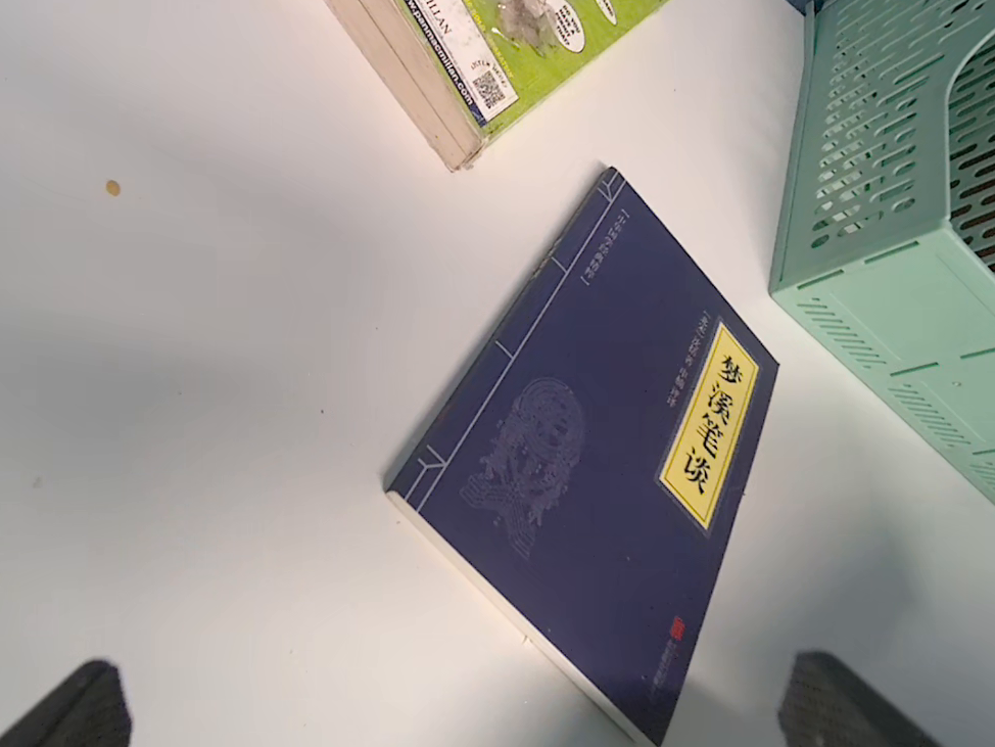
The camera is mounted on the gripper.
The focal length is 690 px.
How far must the end effector move forward until its tips are level with the yellow title label @ (693, 478)?
a: 162mm
b: 648mm
c: 81mm
d: 324mm
a
How far is the yellow title label @ (693, 478) displaced sideways from the gripper fingers?
a: 101mm right
b: 101mm left
a
I need to line up with the dark blue book @ (576, 470). How far sideways?
a: 46mm left
b: 46mm right
b
How far does the hand have to reach forward to get level with the dark blue book @ (576, 470)?
a: 258mm
b: 141mm
b
